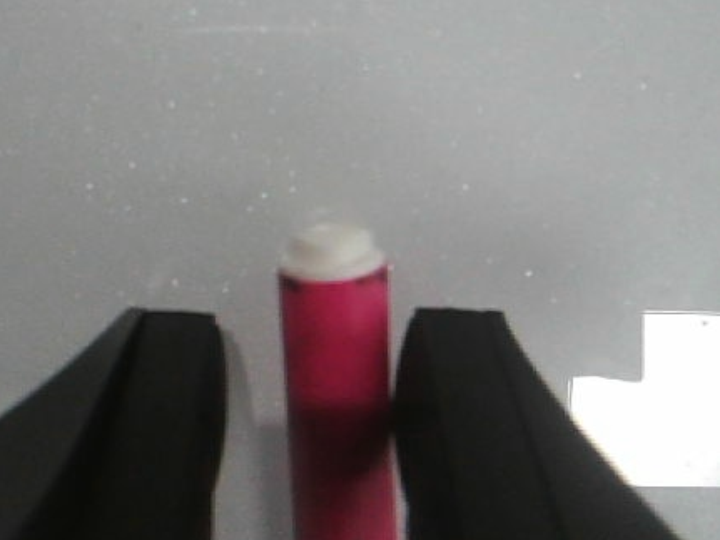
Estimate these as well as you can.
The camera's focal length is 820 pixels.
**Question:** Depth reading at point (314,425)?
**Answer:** 4.6 inches

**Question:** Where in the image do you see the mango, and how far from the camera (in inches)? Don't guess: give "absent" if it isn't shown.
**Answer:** absent

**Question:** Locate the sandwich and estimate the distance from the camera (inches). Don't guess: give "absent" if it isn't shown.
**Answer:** absent

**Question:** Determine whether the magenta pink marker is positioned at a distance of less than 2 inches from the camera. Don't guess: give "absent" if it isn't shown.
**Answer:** no

